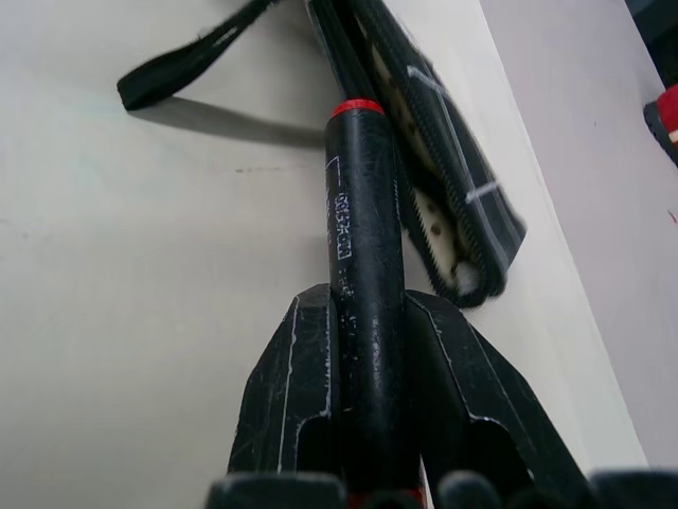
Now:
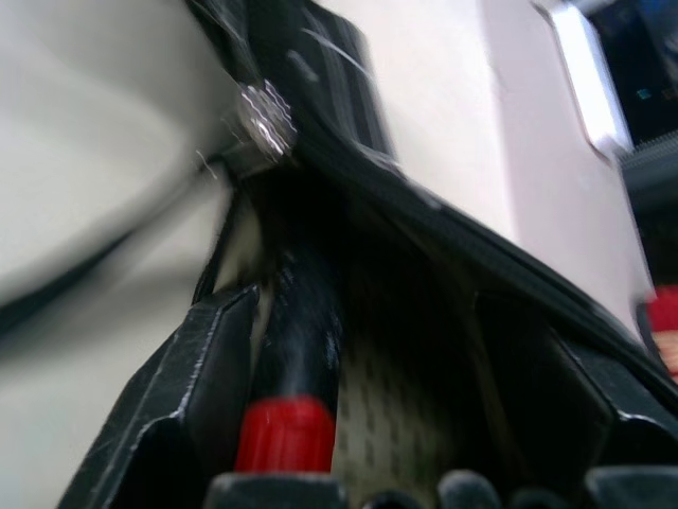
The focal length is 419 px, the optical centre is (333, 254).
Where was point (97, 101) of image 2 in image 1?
out of view
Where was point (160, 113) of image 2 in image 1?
out of view
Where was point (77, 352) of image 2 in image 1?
[171, 130]
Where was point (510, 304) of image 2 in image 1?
on the gripper
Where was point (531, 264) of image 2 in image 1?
on the gripper
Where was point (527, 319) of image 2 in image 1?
on the gripper
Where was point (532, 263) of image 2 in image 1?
on the gripper
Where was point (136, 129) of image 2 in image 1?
out of view
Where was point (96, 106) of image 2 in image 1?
out of view
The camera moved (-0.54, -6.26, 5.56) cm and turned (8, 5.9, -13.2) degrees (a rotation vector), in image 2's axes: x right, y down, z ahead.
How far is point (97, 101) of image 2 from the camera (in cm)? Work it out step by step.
In image 1: out of view, so can't triangulate
Depth by eye ≈ 12.6 cm
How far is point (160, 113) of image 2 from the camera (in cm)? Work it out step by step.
In image 1: out of view, so can't triangulate
Depth by eye ≈ 13.8 cm
